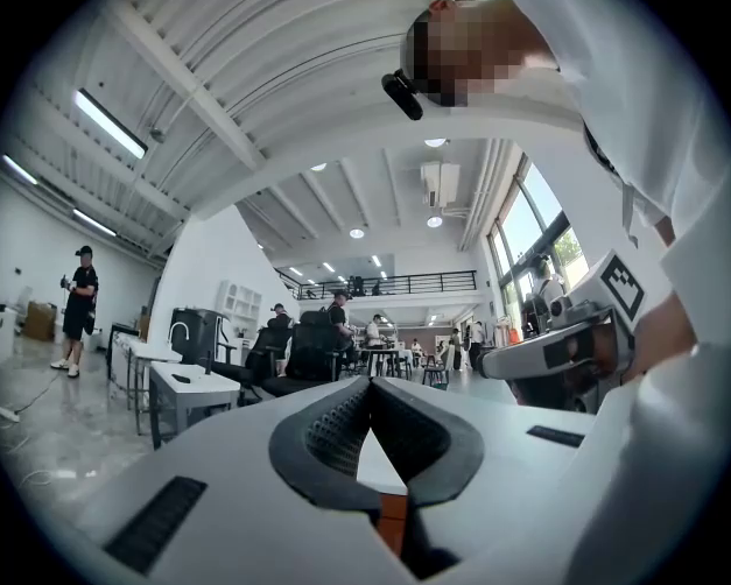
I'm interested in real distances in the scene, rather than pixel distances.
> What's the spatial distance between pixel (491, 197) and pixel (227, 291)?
22 feet
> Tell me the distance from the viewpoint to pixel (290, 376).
5 feet
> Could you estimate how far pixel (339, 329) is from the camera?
6 feet
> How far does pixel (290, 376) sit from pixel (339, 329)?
2 feet
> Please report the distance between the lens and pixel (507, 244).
13 feet
